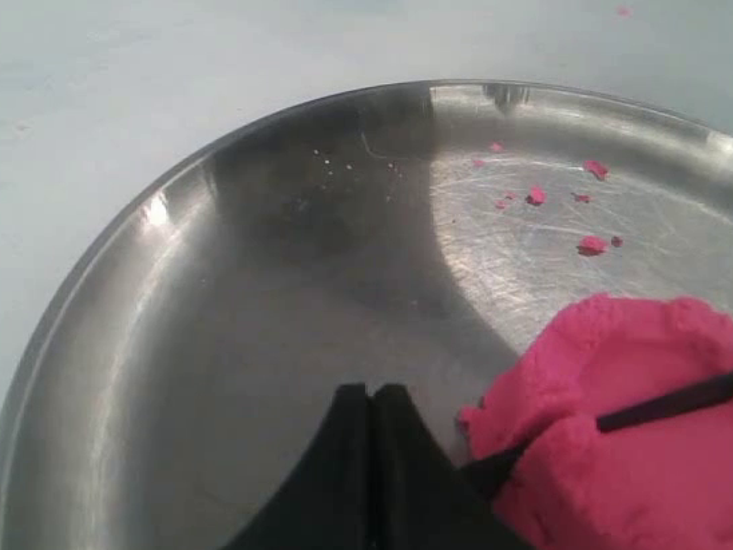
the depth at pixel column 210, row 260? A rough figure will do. 18 centimeters
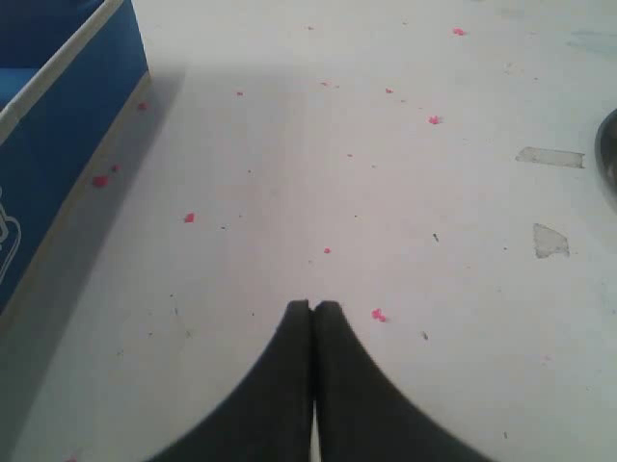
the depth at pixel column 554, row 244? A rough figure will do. 31 centimeters
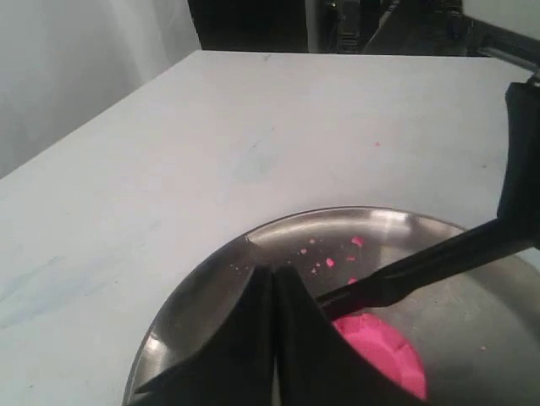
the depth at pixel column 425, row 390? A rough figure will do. 21 centimeters
